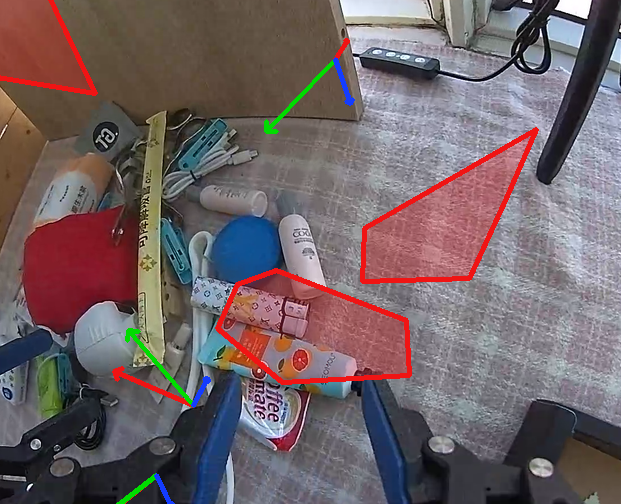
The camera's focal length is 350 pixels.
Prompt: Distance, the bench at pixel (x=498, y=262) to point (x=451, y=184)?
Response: Around 61 millimeters.

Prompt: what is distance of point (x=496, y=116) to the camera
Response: Somewhere near 226 millimeters.

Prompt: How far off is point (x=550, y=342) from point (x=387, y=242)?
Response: roughly 121 millimeters

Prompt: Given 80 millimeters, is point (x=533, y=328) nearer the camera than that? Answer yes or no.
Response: No

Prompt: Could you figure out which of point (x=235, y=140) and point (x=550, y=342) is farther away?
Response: I'd go with point (x=235, y=140).

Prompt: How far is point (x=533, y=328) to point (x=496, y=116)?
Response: Straight line: 156 millimeters.

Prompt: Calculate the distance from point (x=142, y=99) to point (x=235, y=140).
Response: Roughly 128 millimeters in a straight line.

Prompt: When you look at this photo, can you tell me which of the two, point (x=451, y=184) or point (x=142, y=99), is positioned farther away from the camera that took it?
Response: Point (x=142, y=99) is more distant.

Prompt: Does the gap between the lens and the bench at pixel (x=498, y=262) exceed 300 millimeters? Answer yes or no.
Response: No

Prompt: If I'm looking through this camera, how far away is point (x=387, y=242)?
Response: The depth is 221 millimeters.

